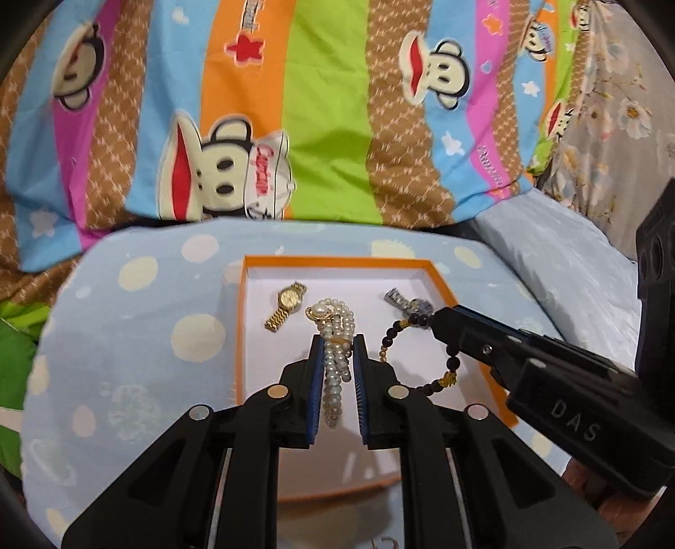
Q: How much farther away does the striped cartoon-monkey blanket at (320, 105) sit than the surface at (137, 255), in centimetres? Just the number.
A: 11
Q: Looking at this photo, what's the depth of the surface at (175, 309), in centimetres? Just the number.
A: 21
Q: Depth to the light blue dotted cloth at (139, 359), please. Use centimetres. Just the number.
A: 16
